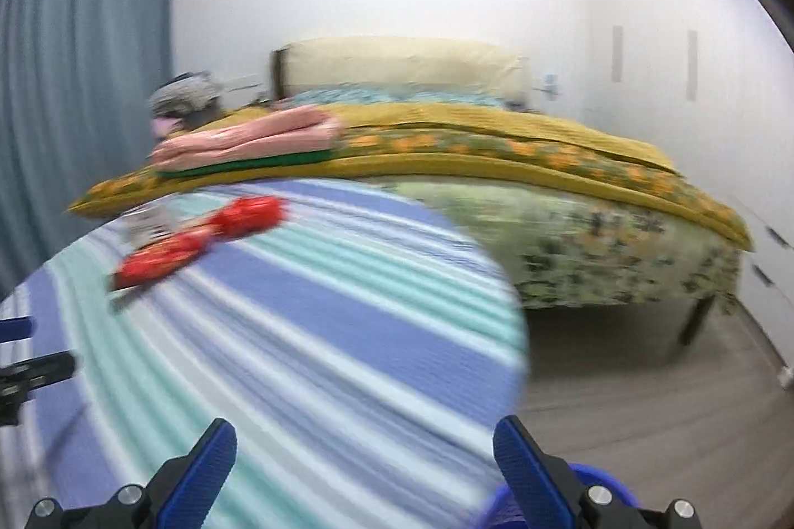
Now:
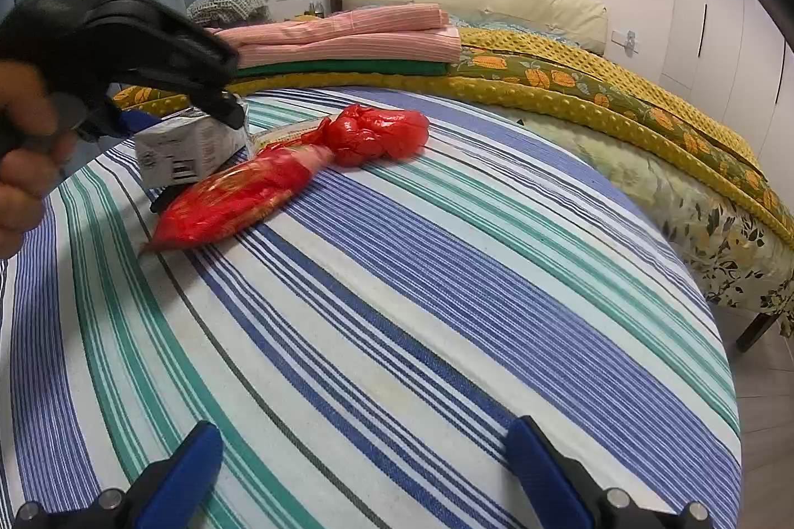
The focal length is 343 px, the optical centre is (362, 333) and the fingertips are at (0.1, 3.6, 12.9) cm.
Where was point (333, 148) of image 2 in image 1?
[223, 226]
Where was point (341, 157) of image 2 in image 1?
[229, 231]
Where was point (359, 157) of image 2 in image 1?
[242, 230]
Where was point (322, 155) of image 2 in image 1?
[216, 231]
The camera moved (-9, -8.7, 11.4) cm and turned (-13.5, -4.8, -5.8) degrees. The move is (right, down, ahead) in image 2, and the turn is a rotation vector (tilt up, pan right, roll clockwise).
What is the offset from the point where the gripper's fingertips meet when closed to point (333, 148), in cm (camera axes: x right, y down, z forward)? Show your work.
In image 1: (223, 226)
Lens distortion: too large to triangulate
Depth by eye ≈ 20.5 cm
Right of the camera ≈ -1.9 cm
Down from the camera ≈ -12.3 cm
From the fingertips = (right, down, depth) - fingertips = (-1.9, -12.3, 20.5) - (0.1, 3.6, 12.9) = (-2.0, -15.9, 7.6) cm
Between the fingers? no
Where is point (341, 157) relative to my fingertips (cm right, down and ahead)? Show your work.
In image 1: (229, 231)
Lens distortion: too large to triangulate
Depth by eye ≈ 20.9 cm
Right of the camera ≈ -1.4 cm
Down from the camera ≈ -11.9 cm
From the fingertips = (right, down, depth) - fingertips = (-1.4, -11.9, 20.9) - (0.1, 3.6, 12.9) = (-1.5, -15.5, 8.0) cm
Between the fingers? no
